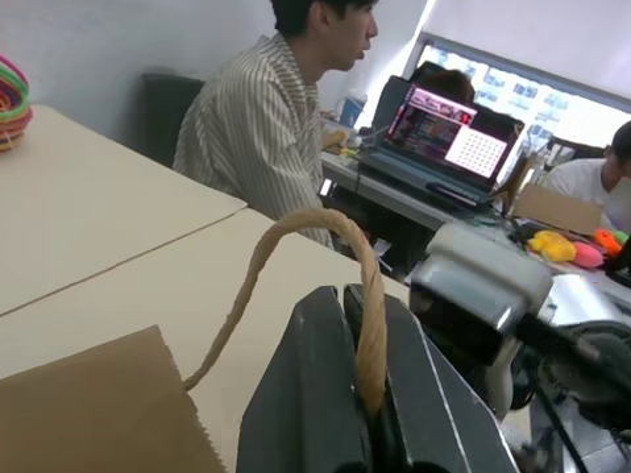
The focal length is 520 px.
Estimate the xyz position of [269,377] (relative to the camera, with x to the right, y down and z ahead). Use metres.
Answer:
(-0.006, 0.019, 0.070)

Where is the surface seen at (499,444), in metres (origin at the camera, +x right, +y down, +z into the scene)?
(0.022, 0.025, 0.062)

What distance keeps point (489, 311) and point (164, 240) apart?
0.460m

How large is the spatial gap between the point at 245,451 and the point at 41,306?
41.2 centimetres

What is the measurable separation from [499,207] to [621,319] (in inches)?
43.65

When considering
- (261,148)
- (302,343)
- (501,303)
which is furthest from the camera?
(261,148)

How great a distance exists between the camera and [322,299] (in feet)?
0.267

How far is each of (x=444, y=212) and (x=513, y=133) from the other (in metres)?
0.342

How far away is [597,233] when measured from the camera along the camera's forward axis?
122.7 cm

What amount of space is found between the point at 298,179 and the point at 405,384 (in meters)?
1.005

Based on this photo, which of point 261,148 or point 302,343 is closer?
point 302,343

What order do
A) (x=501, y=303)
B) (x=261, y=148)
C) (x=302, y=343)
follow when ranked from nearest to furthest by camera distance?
1. (x=302, y=343)
2. (x=501, y=303)
3. (x=261, y=148)

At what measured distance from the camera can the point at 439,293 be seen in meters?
0.198

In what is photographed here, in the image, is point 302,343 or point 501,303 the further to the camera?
point 501,303

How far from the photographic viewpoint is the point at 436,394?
0.065 meters

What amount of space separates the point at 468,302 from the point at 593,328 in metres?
0.156

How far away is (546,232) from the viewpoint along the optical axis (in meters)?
1.159

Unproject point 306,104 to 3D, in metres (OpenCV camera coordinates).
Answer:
(-0.021, -0.273, 1.093)

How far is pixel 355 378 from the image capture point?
0.207 feet

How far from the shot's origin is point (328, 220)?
9.3 centimetres

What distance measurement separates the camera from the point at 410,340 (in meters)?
0.074

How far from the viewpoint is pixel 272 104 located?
1.023 meters
